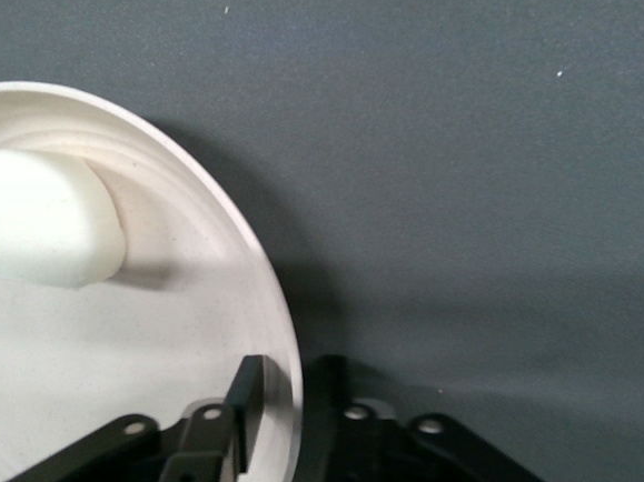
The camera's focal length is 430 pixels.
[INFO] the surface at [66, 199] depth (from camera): 14.5 cm
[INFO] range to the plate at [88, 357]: 18.0 cm
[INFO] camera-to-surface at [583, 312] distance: 14.2 cm
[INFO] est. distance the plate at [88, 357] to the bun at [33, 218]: 6.9 cm
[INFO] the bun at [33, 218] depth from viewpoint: 14.2 cm
